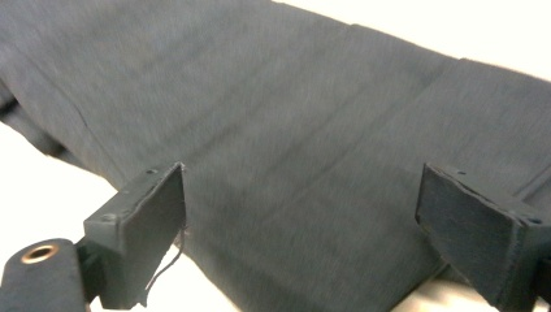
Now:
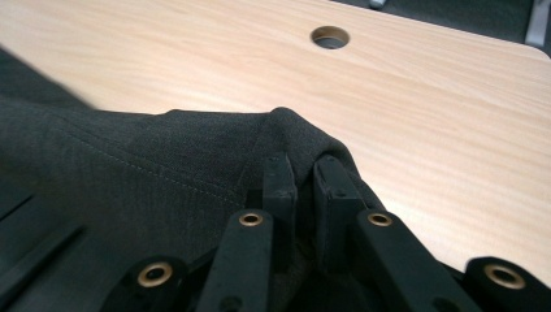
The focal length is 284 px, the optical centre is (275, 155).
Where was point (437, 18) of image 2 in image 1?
out of view
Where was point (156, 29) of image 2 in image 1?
out of view
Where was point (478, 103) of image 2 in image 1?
out of view
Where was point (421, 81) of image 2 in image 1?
out of view
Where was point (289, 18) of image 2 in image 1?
out of view
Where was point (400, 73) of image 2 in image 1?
out of view
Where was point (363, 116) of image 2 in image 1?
out of view
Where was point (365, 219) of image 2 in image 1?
on the gripper
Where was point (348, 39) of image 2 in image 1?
out of view
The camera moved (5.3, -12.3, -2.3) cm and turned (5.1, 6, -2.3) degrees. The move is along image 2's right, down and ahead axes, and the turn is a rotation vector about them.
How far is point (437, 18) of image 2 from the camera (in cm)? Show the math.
In image 1: out of view, so can't triangulate
Estimated depth ≈ 150.5 cm
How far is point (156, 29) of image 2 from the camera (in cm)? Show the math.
In image 1: out of view, so can't triangulate
Estimated depth ≈ 38.4 cm
